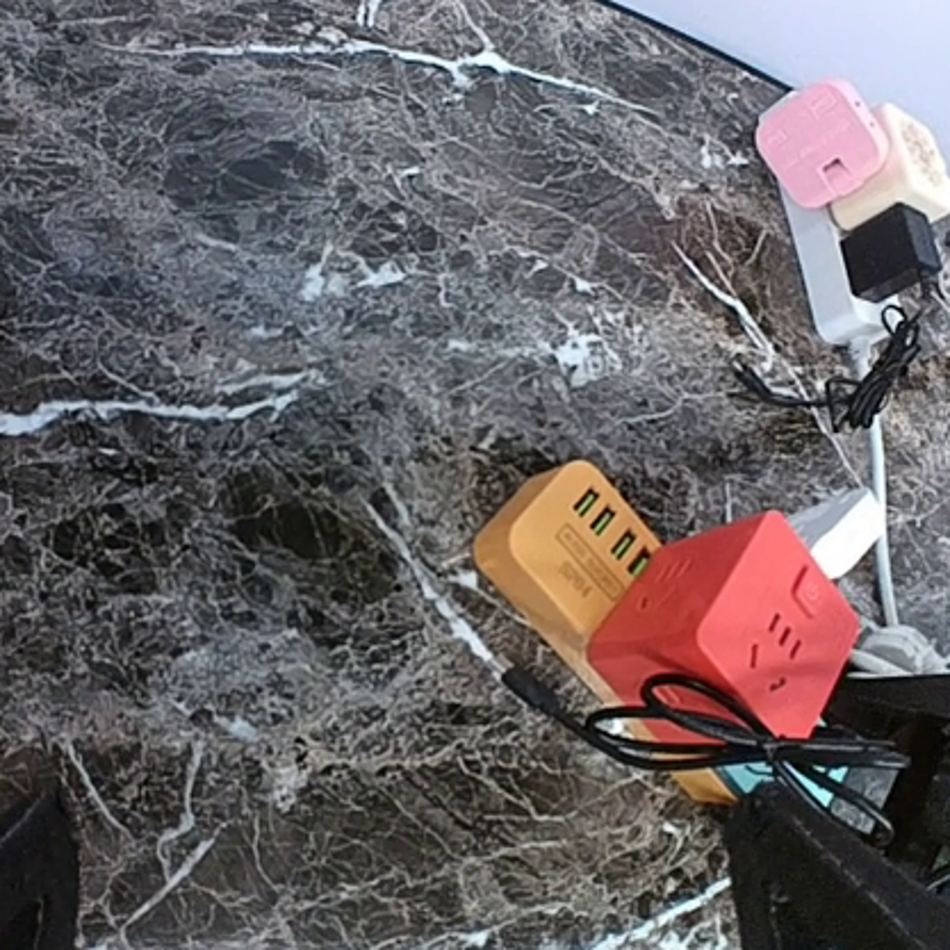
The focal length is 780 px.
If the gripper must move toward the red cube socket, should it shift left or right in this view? right
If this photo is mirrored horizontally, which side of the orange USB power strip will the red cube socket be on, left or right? left
